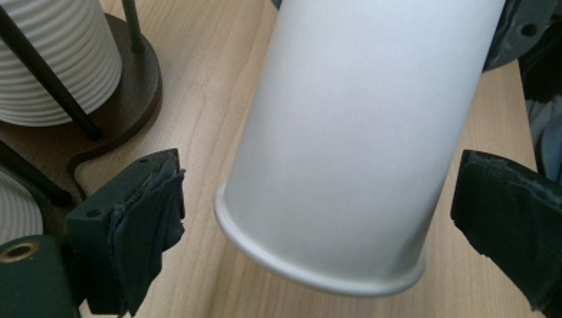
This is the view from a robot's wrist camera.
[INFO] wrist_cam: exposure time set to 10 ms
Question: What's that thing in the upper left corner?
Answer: It's a white, ribbed, rounded item, like a cup or bowl, sitting in a dark stand.

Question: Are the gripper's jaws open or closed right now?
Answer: Open

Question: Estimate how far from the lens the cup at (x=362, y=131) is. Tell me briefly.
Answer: It's 6.1 cm away.

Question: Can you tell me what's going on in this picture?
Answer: A smooth white cylindrical object with a rimmed end sits between dark gripper jaws over a wood-grain surface, with white ribbed items in a dark stand on the left.

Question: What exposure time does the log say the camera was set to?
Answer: 10 ms

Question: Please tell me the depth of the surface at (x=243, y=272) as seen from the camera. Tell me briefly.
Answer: I'd say 16.7 cm.

